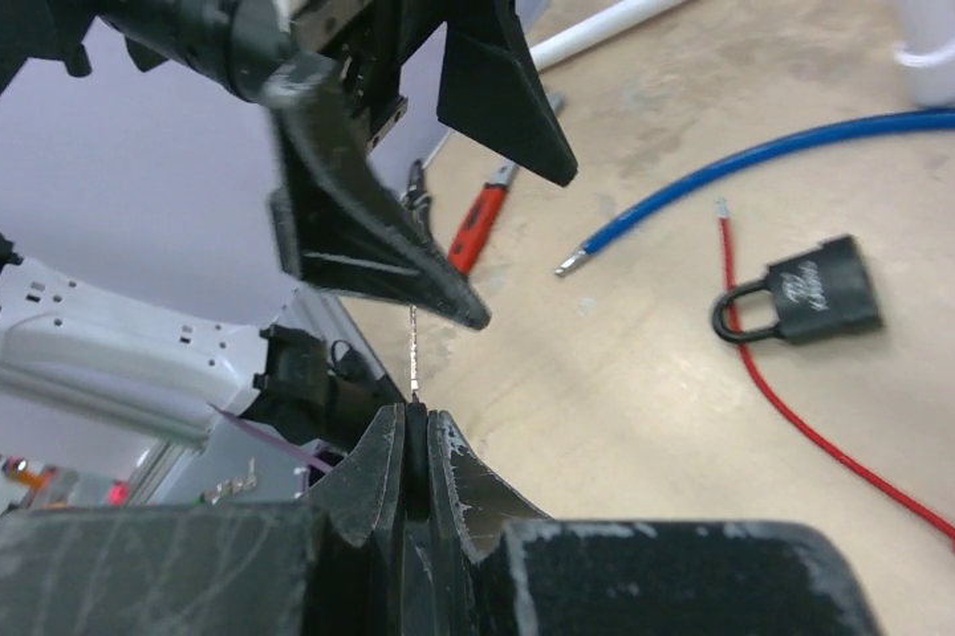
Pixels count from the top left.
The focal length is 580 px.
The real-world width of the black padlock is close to 2.0 inches.
